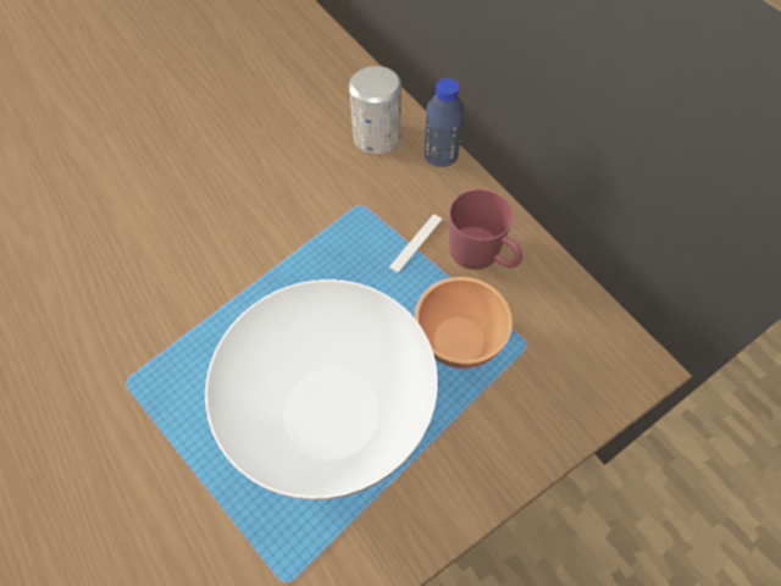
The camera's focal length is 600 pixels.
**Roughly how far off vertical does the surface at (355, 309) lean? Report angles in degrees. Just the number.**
24

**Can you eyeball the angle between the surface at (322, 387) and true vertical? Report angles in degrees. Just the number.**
90

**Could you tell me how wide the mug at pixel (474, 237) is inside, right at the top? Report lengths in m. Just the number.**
0.079

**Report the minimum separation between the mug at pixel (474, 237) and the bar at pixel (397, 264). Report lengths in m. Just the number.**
0.028

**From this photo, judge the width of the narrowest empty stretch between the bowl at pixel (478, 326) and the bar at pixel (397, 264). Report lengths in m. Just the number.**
0.079

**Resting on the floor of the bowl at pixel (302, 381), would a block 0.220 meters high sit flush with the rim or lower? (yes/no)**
No.

